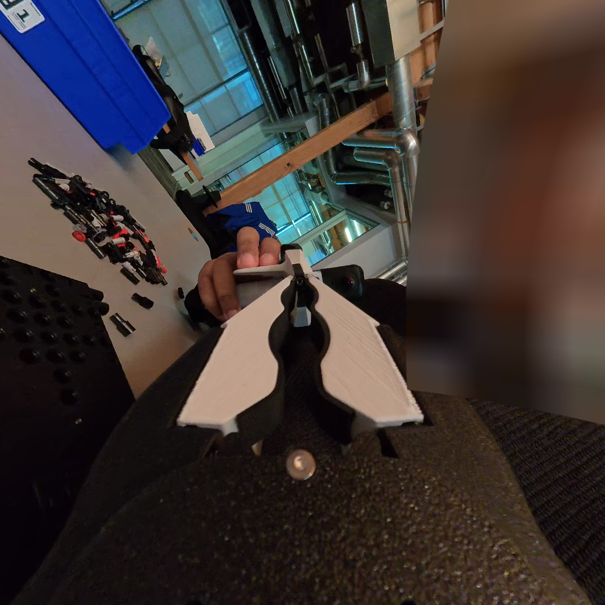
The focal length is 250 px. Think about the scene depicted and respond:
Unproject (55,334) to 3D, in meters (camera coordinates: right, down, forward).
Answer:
(-0.094, 0.012, 0.097)

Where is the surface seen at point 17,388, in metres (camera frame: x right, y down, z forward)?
(-0.084, 0.026, 0.075)

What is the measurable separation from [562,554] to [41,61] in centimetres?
62.5

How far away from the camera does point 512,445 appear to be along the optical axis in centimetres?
20.0

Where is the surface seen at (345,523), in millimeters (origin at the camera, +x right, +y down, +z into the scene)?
(8, 38, 44)

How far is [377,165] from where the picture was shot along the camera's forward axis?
340.2 cm

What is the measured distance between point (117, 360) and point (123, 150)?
1.584ft

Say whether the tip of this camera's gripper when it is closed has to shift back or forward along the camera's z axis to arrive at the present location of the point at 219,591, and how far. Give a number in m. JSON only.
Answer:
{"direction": "back", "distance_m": 0.115}

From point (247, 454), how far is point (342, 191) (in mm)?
4990

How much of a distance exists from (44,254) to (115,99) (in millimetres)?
293

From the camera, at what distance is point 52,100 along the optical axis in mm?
285

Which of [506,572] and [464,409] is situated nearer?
[506,572]

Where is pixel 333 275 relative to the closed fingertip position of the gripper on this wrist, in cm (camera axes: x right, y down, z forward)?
(3.7, -1.8, 15.3)

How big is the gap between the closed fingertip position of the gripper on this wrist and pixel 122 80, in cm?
36.9

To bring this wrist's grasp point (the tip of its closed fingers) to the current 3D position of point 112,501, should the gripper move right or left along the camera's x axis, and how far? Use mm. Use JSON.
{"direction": "left", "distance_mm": 37}

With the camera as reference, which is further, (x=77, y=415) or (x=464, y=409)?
(x=77, y=415)

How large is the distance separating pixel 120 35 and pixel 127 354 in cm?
36.5

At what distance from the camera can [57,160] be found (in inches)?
8.70

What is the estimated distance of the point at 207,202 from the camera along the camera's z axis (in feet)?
8.085

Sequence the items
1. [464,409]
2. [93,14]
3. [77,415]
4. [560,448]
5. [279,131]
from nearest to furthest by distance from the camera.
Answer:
[464,409]
[77,415]
[560,448]
[93,14]
[279,131]

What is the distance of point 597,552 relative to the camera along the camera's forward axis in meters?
0.152

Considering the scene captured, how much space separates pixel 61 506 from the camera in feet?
0.228

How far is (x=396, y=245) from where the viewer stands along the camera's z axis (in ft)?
11.745

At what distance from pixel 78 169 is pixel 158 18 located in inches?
295.59

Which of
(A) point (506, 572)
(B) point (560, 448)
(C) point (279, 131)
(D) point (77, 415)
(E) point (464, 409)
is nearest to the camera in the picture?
(A) point (506, 572)

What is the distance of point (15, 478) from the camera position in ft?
0.210

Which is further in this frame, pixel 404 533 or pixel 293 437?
pixel 293 437
